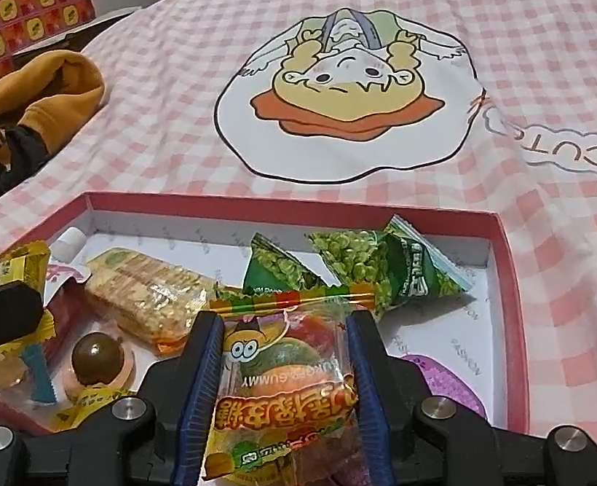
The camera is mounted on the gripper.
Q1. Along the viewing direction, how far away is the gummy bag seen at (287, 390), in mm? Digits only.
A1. 105

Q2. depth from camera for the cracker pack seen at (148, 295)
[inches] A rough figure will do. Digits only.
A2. 8

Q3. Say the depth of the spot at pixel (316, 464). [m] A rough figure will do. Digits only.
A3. 0.12

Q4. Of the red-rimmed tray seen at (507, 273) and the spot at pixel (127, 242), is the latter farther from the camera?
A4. Yep

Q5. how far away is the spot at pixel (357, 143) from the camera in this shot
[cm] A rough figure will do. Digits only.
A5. 36

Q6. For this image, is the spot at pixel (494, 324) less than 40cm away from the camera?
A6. Yep

